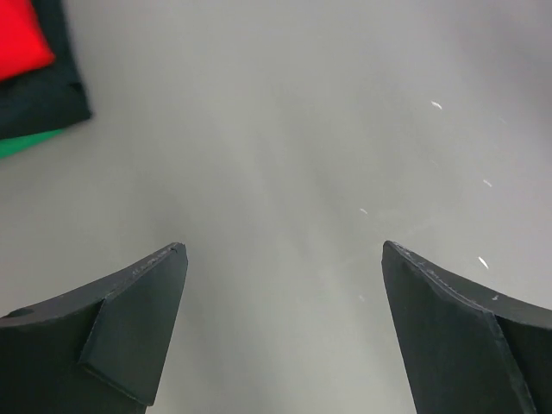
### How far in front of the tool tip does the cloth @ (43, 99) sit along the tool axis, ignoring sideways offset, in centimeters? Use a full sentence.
The approach-axis offset between the TCP and the cloth @ (43, 99) is 19.2 cm.

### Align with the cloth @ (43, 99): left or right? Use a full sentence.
To reach the cloth @ (43, 99), the hand has to go left.

